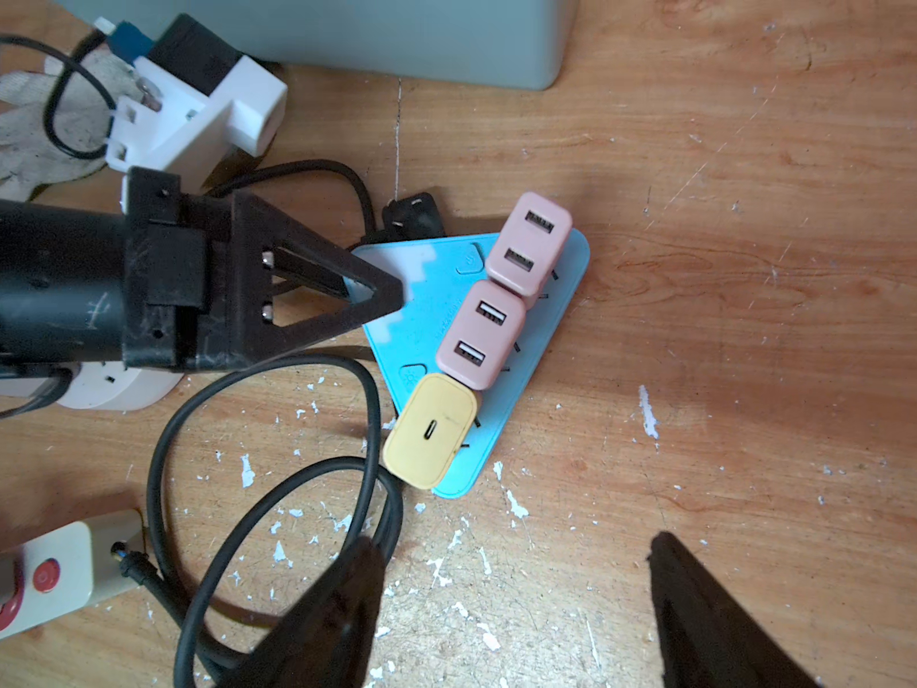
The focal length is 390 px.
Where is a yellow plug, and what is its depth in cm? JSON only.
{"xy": [435, 421], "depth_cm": 16.0}
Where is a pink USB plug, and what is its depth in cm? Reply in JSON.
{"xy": [534, 235], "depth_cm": 16.5}
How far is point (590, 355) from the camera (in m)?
0.23
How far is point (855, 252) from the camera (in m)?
0.22
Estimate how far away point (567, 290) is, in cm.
21.8
